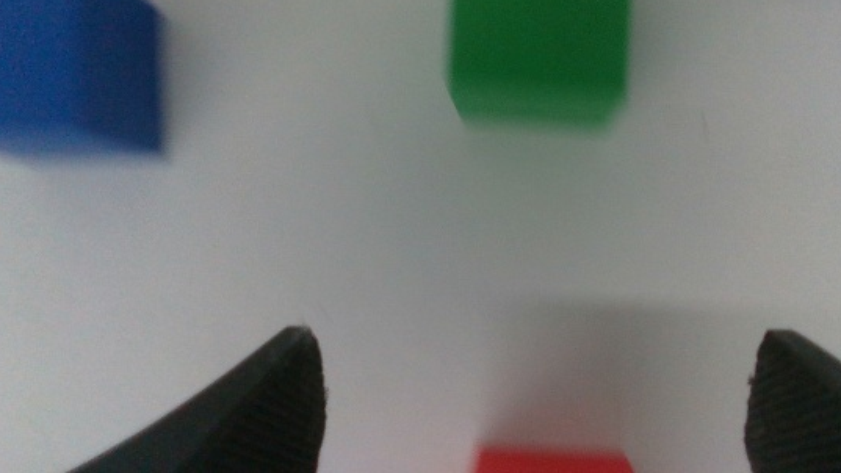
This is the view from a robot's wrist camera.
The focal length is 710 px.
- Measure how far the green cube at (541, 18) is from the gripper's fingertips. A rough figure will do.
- Looks like 11cm.
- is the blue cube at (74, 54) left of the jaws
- Yes
